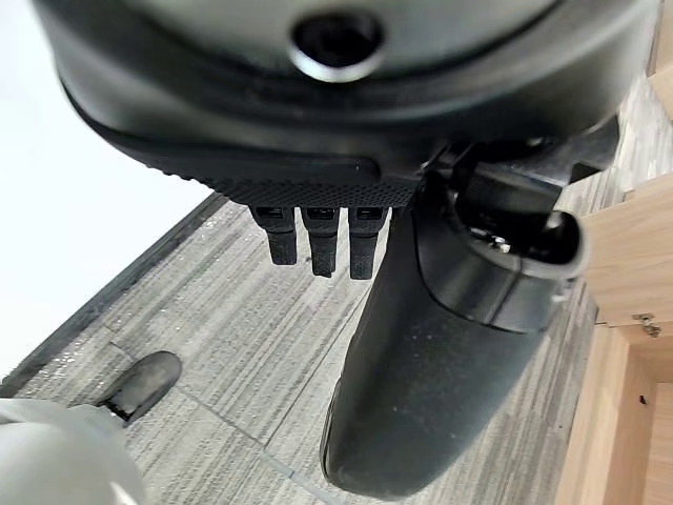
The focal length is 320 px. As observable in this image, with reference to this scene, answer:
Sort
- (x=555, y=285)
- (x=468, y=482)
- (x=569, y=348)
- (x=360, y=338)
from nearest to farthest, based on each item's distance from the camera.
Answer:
1. (x=555, y=285)
2. (x=360, y=338)
3. (x=468, y=482)
4. (x=569, y=348)

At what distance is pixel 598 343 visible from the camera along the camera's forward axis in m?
1.088

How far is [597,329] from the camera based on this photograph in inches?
43.97

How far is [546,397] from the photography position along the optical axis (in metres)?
0.993

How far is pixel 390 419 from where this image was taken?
70 millimetres

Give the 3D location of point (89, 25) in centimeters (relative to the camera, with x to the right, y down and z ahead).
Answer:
(-3.4, -3.1, 4.1)

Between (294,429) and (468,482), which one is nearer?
(294,429)

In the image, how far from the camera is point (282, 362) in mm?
626

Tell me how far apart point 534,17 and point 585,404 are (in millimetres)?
1240

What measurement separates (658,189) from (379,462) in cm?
118.7

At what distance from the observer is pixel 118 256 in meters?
0.527

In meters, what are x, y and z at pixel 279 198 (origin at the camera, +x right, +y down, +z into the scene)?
(-0.018, -0.017, 0.080)

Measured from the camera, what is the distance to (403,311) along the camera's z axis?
0.199 feet

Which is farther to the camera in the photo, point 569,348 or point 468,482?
point 569,348

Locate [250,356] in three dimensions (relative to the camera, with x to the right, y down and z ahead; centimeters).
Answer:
(-18.9, 17.0, 60.1)

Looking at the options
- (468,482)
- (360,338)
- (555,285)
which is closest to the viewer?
(555,285)

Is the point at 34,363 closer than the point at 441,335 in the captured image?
No

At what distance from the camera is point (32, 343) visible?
0.479 m

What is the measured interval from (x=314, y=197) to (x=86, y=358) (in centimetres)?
59.6

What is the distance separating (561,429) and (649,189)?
2.467 feet

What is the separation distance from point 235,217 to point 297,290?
19.4cm

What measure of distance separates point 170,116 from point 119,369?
0.597m

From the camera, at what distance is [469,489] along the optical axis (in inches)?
30.48
